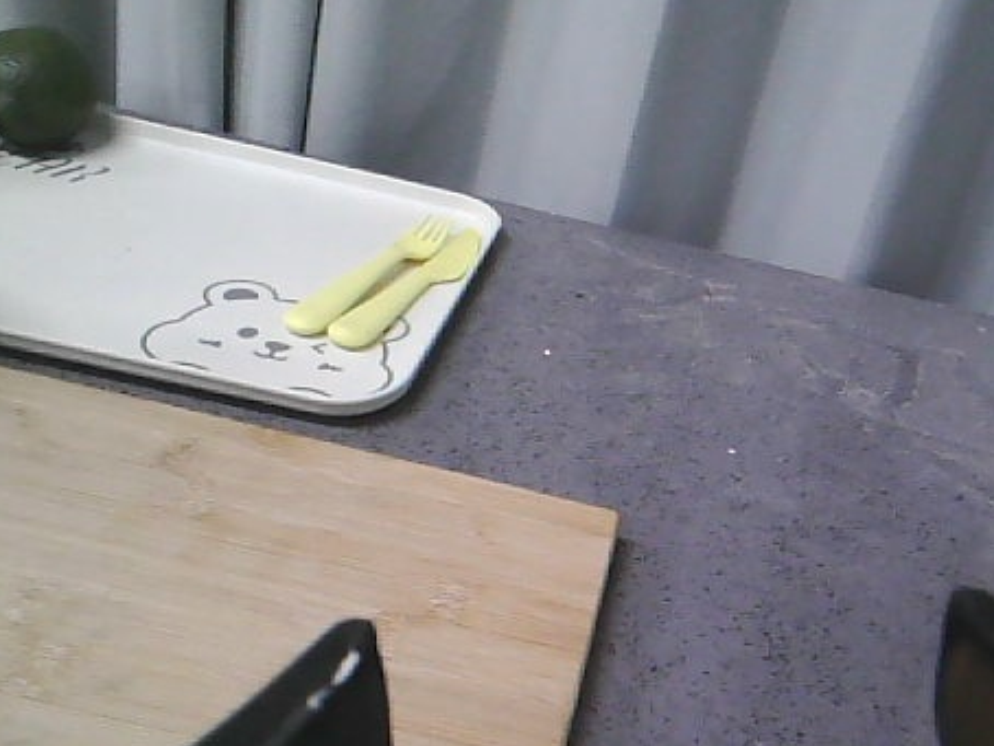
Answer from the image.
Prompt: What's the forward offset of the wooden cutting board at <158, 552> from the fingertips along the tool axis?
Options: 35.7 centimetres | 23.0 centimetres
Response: 23.0 centimetres

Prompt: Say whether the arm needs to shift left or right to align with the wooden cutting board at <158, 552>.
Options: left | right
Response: left

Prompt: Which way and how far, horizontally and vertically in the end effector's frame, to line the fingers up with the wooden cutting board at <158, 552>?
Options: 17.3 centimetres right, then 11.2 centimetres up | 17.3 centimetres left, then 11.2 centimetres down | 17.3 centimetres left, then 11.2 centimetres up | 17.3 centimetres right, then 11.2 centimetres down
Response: 17.3 centimetres left, then 11.2 centimetres down

